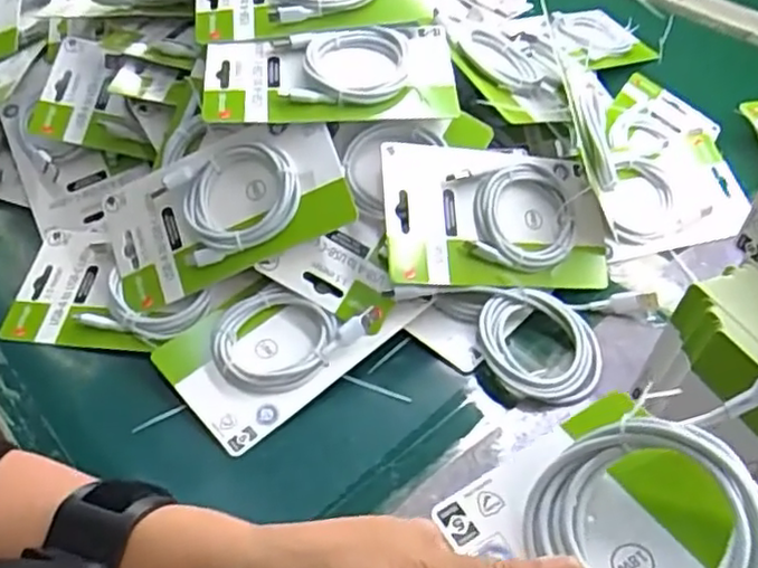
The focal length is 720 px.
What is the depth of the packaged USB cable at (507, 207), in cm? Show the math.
Endpoints: (383, 213), (602, 219)
Real size ≈ 15.7 cm
Size in pixels = √((602 − 383)² + (219 − 213)²) = 219 px
Distance = focal length × real size ÷ size in pixels = 720 × 15.7 ÷ 219 = 51.6 cm
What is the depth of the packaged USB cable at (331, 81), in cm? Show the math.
Endpoints: (203, 81), (454, 73)
Real size ≈ 18.2 cm
Size in pixels = √((454 − 203)² + (81 − 73)²) = 251 px
Distance = focal length × real size ÷ size in pixels = 720 × 18.2 ÷ 251 = 52.2 cm
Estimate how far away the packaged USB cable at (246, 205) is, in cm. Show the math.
Endpoints: (113, 255), (338, 156)
Real size ≈ 17.3 cm
Size in pixels = √((338 − 113)² + (255 − 156)²) = 246 px
Distance = focal length × real size ÷ size in pixels = 720 × 17.3 ÷ 246 = 50.6 cm
